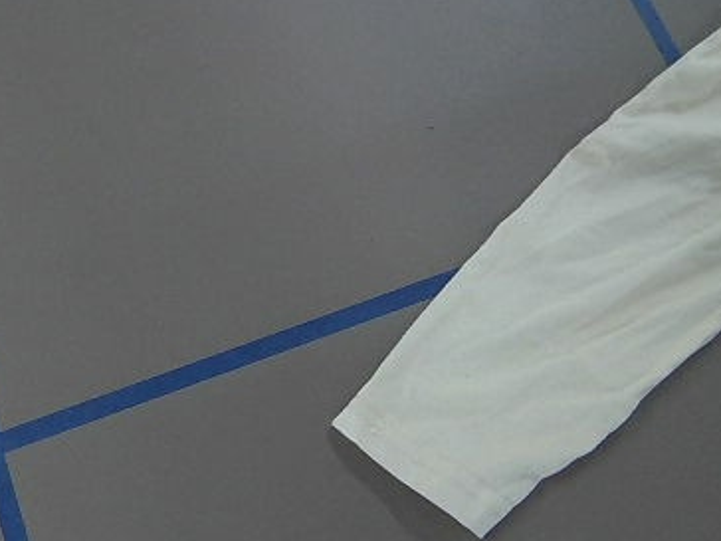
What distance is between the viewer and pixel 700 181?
1.543 ft

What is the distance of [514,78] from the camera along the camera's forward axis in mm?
471

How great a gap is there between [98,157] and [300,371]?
0.446 feet

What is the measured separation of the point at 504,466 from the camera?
0.41 meters

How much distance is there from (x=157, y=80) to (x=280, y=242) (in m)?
0.10

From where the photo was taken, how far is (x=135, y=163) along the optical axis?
0.42 metres

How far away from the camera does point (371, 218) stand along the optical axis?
1.433ft

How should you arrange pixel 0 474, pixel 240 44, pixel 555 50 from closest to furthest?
pixel 0 474 → pixel 240 44 → pixel 555 50

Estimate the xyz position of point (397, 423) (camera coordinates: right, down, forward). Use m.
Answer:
(0.016, 0.067, 0.410)

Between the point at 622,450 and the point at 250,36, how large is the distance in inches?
10.27

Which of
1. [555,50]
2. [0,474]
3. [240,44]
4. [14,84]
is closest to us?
[0,474]

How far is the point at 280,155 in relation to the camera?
43.6 cm

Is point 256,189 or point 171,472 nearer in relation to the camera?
point 171,472

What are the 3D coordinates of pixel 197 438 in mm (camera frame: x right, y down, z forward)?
(-70, 73, 394)

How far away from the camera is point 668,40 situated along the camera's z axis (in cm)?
49.4

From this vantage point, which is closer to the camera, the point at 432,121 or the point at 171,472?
the point at 171,472

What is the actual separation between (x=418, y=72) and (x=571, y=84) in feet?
0.26

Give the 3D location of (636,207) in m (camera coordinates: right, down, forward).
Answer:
(0.131, -0.031, 0.457)

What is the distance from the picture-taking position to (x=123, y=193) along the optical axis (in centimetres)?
41.5

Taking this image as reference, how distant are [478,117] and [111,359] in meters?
0.21

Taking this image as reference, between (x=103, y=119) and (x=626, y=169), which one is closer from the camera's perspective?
(x=103, y=119)

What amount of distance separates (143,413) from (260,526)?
0.227ft

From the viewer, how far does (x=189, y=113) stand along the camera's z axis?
43.1 centimetres
